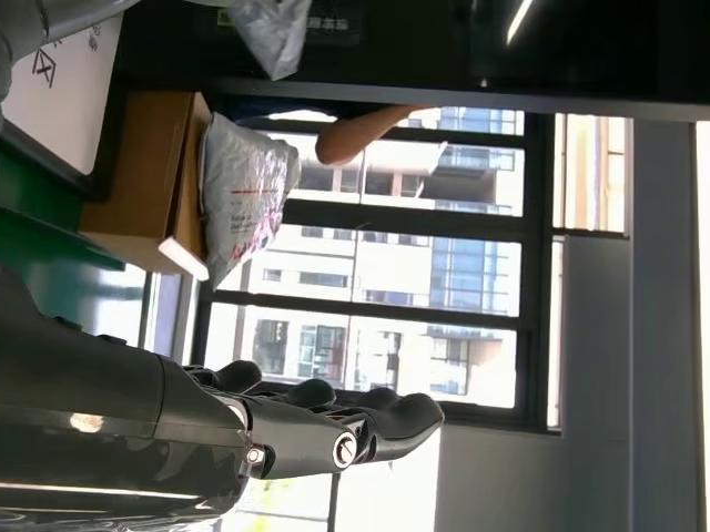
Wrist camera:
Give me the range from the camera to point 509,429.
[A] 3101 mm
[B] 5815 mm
A
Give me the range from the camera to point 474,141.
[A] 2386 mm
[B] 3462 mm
B
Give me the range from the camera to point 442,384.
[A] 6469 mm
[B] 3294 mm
B
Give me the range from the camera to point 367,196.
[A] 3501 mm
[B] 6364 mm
A
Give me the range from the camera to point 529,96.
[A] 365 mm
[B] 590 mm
B
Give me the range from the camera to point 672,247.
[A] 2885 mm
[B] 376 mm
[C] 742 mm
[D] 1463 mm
A
